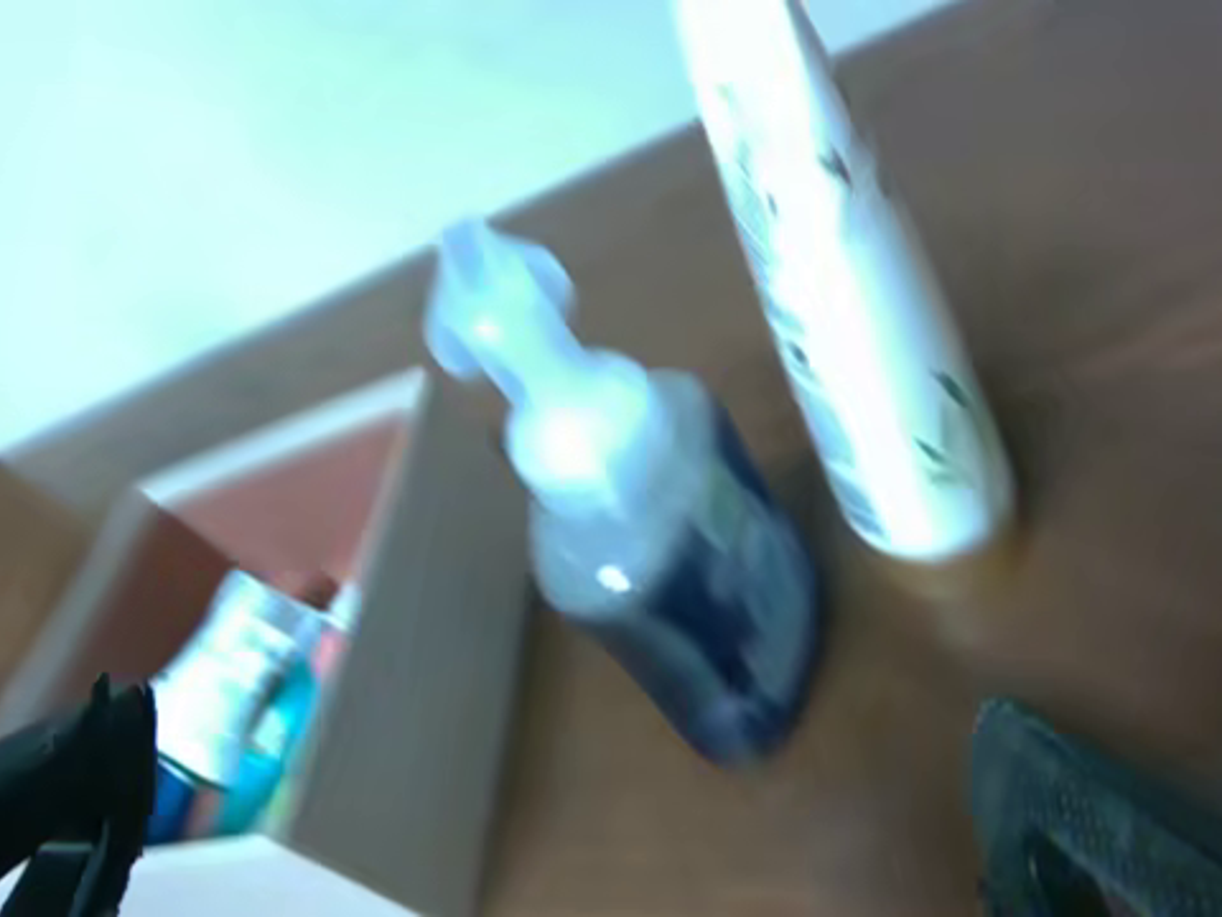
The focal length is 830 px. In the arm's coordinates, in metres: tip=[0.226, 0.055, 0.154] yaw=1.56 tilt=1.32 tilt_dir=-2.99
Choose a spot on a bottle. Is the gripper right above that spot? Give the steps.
Bottle: at (670, 559)
Spot straight below the gripper: below the picture
Gap right in the picture ≈ -0.013 m
Gap up in the picture ≈ 0.088 m
Picture right, in the arm's axes = (cos(yaw), sin(yaw)) = (cos(1.56), sin(1.56)) = (0.011, 1.000)
Picture up, in the arm's axes = (-sin(yaw), cos(yaw)) = (-1.000, 0.011)
Move = gap right · picture right + gap up · picture up = -0.013 · (0.011, 1.000) + 0.088 · (-1.000, 0.011) = (-0.088, -0.012) m
Target = tip + move = (0.226, 0.055) + (-0.088, -0.012) = (0.138, 0.043) m
Distance to move = √((-0.088)² + (-0.012)²) = 0.089 m
Lined up (within 0.02 m)? 0.089 ≥ 0.02, so no
